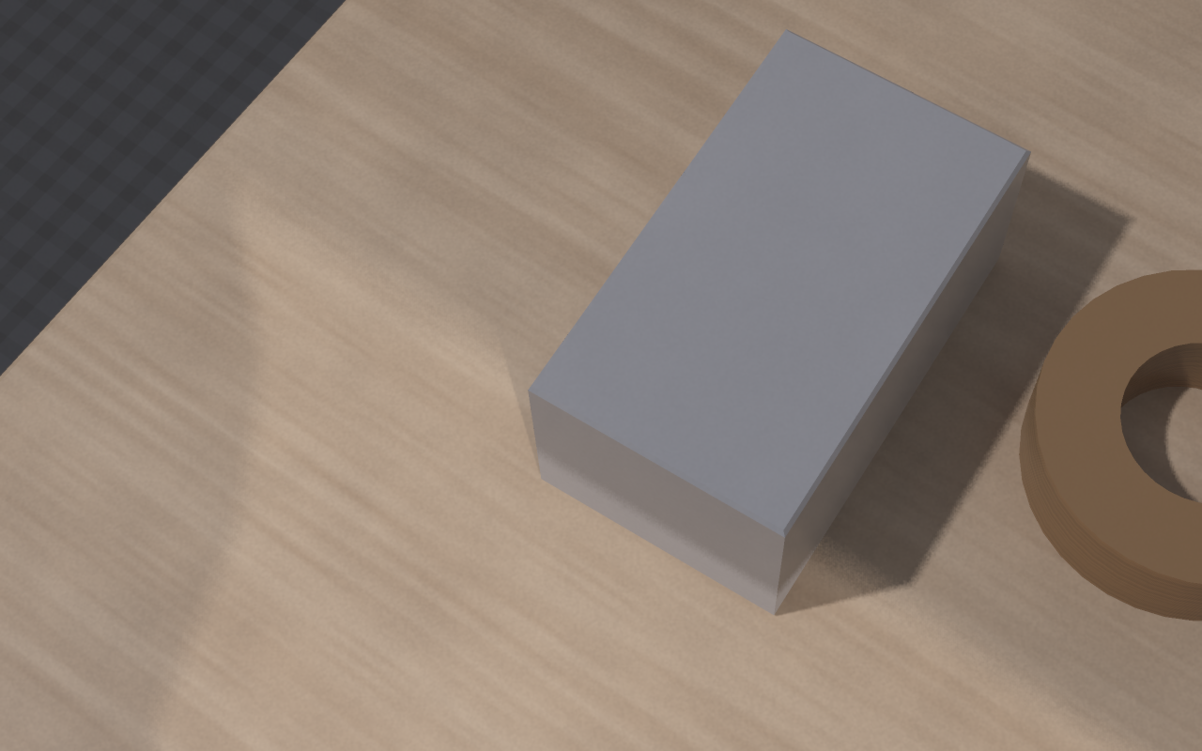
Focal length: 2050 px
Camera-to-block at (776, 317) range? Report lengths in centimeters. 35.6 centimeters
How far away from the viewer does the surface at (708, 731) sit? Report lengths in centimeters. 36.8 centimeters
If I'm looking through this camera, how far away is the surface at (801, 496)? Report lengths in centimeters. 34.2 centimeters
